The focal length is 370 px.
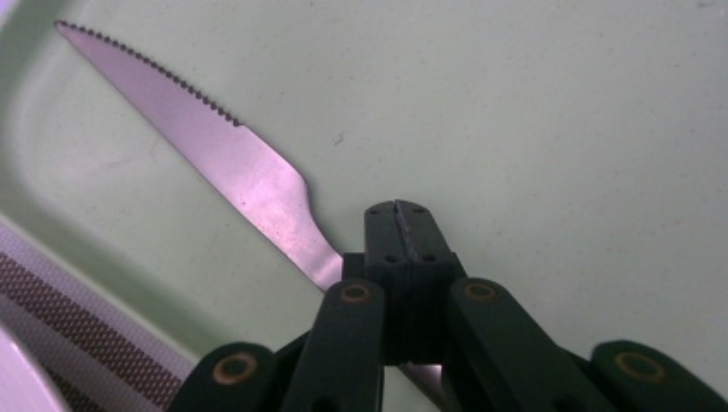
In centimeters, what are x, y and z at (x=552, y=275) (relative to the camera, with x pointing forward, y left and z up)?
(10.8, -5.5, -2.0)

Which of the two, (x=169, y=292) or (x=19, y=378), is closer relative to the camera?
(x=19, y=378)

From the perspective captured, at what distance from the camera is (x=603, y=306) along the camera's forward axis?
10.6 centimetres

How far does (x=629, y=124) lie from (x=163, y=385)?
16.3 centimetres

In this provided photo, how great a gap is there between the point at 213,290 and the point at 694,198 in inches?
5.69

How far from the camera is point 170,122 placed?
0.392 feet

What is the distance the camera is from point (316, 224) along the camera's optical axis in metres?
0.114

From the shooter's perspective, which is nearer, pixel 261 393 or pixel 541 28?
pixel 261 393

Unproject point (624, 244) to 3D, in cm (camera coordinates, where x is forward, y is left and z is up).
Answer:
(10.7, -7.6, -1.1)

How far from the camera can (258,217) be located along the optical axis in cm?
11.5

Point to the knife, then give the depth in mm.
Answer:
(224, 158), 117 mm

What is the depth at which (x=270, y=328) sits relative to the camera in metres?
0.112

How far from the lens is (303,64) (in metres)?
0.118

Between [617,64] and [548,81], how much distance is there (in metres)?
0.021

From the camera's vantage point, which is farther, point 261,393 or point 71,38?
point 71,38

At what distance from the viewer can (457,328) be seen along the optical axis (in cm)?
6.6

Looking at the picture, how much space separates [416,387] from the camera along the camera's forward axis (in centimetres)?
9.1

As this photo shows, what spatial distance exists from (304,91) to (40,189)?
93mm
